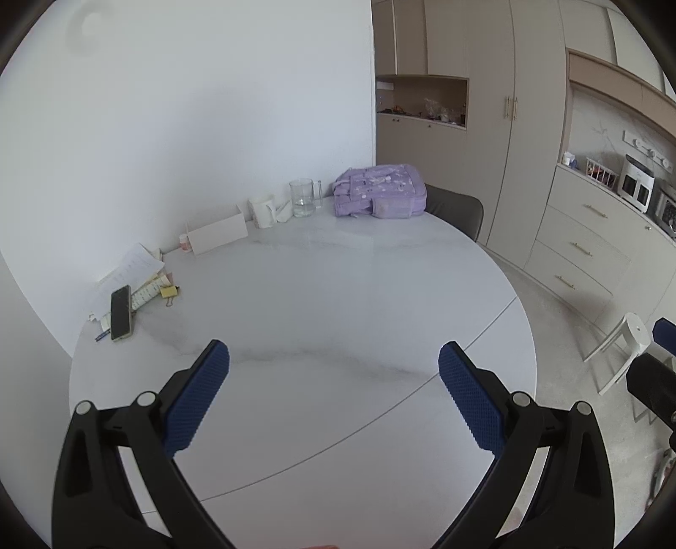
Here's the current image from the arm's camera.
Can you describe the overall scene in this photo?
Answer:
A gripper with blue pads on its fingers is held over a large pale table, most of which is clear. A few everyday items sit along the edge by the white wall. Behind the table there are light-coloured cabinets and a counter with some kitchen things on it.
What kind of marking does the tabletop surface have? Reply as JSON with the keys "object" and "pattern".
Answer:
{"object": "tabletop", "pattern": "faint grey marble-like veins"}
Tell which is farther away: the mug located at [262, 210] or the yellow binder clip located at [168, 291]. Answer in JSON.
Answer:
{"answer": "mug"}
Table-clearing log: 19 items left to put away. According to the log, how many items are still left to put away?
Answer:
19 items
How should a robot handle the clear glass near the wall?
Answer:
Grip gently and keep it upright.
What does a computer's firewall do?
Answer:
It monitors network traffic and blocks connections that its rules do not allow.
